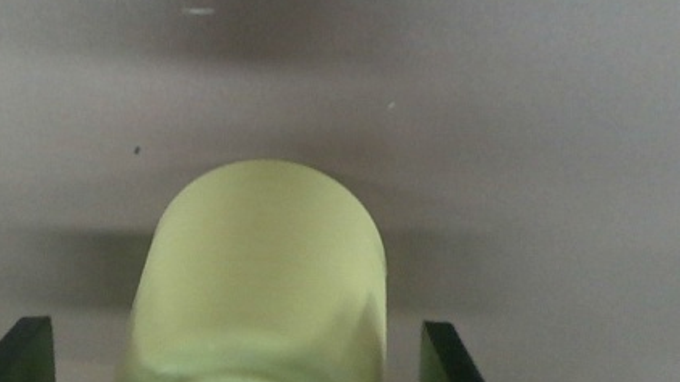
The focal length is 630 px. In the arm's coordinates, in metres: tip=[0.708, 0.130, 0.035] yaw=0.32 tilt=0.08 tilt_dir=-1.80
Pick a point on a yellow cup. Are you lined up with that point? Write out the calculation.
Yellow cup: at (257, 332)
Going straight down, the gripper lands at: (243, 335)
Offset right in the picture ≈ 0.007 m
Offset up in the picture ≈ 0.025 m
Picture right, in the arm's axes = (cos(yaw), sin(yaw)) = (cos(0.32), sin(0.32)) = (0.949, 0.315)
Picture up, in the arm's axes = (-sin(yaw), cos(yaw)) = (-0.315, 0.949)
Move = offset right × picture right + offset up × picture up = 0.007 × (0.949, 0.315) + 0.025 × (-0.315, 0.949) = (-0.001, 0.026) m
Target = tip + move = (0.708, 0.130) + (-0.001, 0.026) = (0.707, 0.156) m
Distance to move = √((-0.001)² + 0.026²) = 0.026 m
Lined up (within 0.02 m)? 0.026 ≥ 0.02, so no
